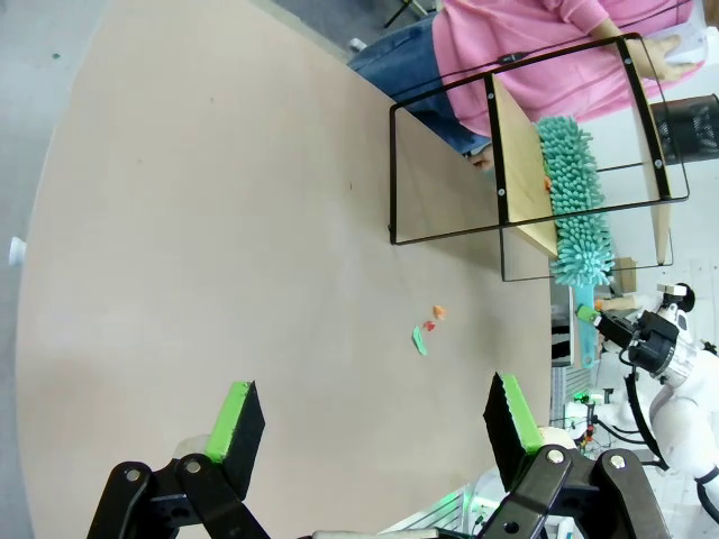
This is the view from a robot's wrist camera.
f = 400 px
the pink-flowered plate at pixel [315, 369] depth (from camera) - Not visible
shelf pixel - [527, 170]
